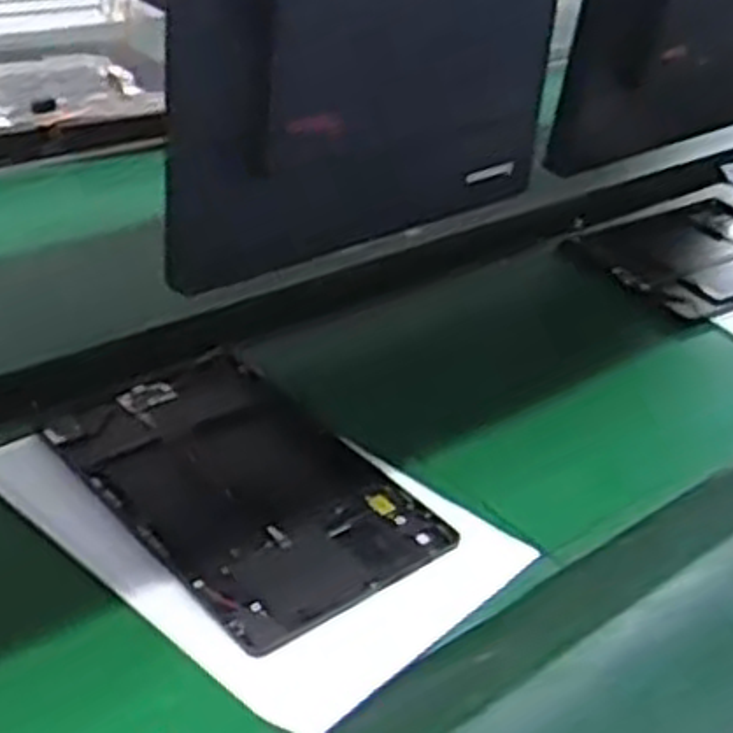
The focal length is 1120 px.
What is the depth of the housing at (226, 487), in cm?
67.1
